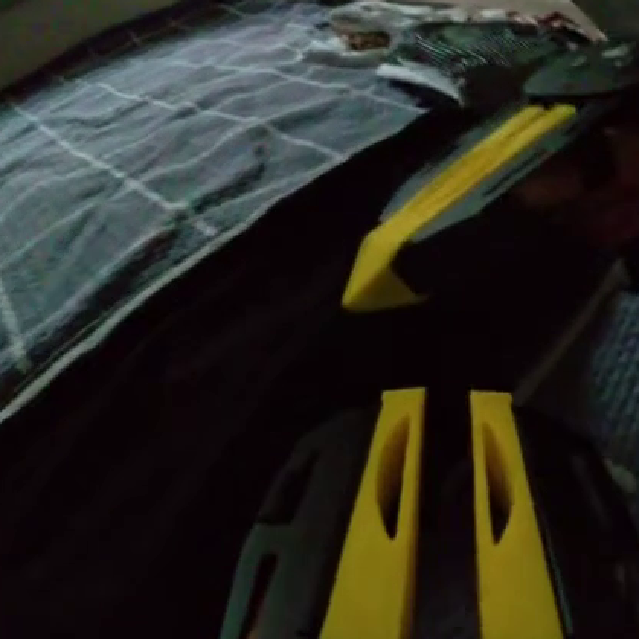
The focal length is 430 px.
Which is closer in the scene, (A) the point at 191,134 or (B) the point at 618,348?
(B) the point at 618,348

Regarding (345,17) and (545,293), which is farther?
(345,17)

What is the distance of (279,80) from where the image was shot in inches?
47.29

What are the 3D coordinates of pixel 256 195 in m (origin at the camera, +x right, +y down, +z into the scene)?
(-0.106, -0.200, 0.707)

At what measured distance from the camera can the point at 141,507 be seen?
32.6 centimetres

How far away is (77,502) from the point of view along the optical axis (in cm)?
33.4

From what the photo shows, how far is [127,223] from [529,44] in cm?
87.5

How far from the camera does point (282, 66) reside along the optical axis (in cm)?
131.4

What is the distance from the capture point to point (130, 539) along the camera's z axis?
30.7cm

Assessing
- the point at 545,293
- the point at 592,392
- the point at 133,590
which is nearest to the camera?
the point at 133,590

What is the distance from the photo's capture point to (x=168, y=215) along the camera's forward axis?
69.2 centimetres

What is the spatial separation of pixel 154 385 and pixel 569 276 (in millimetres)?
483

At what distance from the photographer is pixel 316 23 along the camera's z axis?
6.150 ft

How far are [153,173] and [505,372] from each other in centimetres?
77.5

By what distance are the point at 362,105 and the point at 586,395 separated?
0.87 metres

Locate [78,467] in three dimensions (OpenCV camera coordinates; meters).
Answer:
(-0.227, 0.121, 0.358)

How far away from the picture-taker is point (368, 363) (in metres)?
0.40
